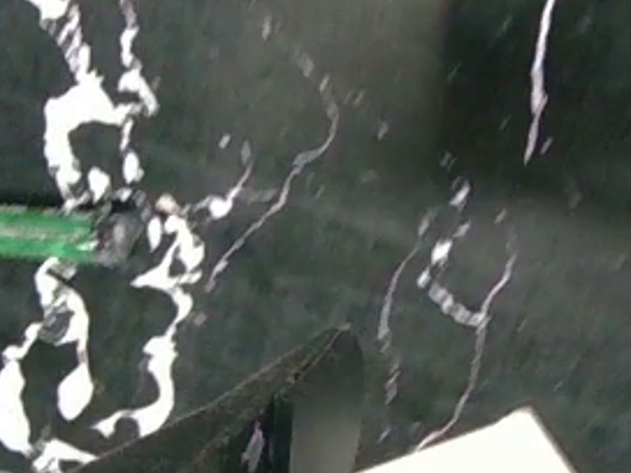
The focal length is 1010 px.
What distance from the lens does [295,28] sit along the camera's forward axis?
0.184 metres

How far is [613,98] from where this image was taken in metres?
0.171

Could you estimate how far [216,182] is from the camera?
0.206 m

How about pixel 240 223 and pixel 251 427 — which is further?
pixel 240 223

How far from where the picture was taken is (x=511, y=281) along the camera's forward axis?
0.647ft

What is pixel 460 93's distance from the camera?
0.592ft

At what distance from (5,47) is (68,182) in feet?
0.093

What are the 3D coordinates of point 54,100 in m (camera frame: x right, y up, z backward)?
(-0.047, 0.026, -0.208)

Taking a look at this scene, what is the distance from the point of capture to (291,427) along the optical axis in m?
0.116

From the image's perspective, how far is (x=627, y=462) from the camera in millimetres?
211

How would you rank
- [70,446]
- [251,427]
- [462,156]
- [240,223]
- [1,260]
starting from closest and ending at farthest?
[251,427] → [462,156] → [240,223] → [1,260] → [70,446]

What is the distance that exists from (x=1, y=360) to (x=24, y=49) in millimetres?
78

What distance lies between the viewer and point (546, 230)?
0.189 m

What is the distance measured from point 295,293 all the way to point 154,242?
30 mm

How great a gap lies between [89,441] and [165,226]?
0.067m

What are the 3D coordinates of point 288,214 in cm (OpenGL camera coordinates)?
(-0.4, 0.4, -20.5)

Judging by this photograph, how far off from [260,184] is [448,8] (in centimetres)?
5.3

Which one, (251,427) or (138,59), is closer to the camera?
(251,427)

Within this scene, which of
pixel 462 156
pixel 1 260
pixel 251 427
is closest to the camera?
pixel 251 427

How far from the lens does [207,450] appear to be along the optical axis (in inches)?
4.02

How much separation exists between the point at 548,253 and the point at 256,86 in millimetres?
63

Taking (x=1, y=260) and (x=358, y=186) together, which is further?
(x=1, y=260)

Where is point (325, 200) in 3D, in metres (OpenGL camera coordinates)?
(0.003, 0.007, -0.201)
